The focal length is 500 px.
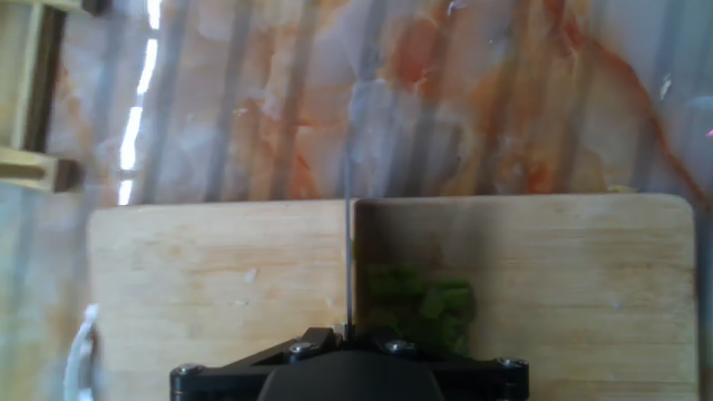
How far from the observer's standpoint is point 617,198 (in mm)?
264

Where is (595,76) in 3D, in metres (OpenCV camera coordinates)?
(0.129, -0.066, 0.277)

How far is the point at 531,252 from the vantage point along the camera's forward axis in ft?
0.884

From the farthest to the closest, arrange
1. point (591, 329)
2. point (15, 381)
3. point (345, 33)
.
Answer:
point (15, 381) → point (345, 33) → point (591, 329)

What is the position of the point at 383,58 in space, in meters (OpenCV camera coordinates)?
(0.014, -0.080, 0.293)

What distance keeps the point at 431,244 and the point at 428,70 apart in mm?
100

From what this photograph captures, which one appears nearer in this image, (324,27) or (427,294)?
(427,294)

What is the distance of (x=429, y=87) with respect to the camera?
11.42 inches

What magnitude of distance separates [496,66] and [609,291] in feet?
0.445

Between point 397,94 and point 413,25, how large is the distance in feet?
0.132

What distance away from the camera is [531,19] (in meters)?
0.281

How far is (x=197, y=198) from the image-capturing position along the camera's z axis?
31.3cm

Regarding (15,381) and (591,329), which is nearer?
(591,329)

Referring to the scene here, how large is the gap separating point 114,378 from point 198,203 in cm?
11.9

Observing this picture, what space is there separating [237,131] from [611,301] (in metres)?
0.231

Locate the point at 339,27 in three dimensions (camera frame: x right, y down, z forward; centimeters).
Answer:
(-1.2, -9.9, 29.6)

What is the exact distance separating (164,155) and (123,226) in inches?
1.95

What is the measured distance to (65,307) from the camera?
329mm

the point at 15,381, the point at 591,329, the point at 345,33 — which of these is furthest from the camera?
the point at 15,381

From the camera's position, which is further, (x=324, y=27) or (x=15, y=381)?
(x=15, y=381)

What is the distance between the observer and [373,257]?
281 mm

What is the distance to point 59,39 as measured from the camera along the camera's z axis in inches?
12.58

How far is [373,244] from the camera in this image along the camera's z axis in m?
0.281
